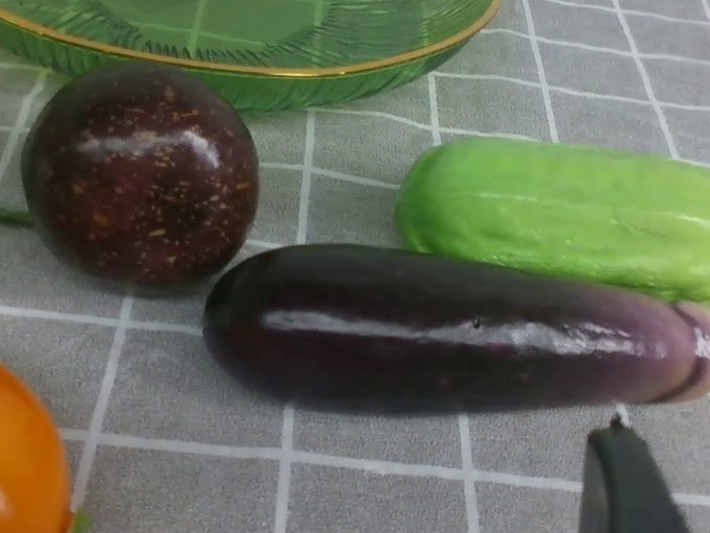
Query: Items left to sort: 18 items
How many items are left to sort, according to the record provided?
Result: 18 items
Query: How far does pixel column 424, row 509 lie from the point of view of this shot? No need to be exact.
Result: 24 centimetres.
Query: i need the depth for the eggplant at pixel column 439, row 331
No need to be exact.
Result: 24 centimetres.
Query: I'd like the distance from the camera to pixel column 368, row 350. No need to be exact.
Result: 24 centimetres.
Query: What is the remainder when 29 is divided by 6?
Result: The remainder is 5.
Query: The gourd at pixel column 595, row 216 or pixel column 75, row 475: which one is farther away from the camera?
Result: The gourd at pixel column 595, row 216.
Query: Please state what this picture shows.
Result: The picture shows a dark purple eggplant, a light green gourd-like vegetable, a round maroon fruit, part of an orange object and a green glass dish on a grey checked cloth.
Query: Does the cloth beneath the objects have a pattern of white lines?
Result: Yes, the grey cloth is marked with a grid of white lines.
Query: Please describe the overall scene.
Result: Several items resembling fruit and vegetables rest on a grey cloth with white grid lines. A green glass dish with a gold-coloured rim is partly visible at the top, and part of a glossy orange object appears at the left edge. A dark object, probably part of the gripper, enters the view at the lower right.
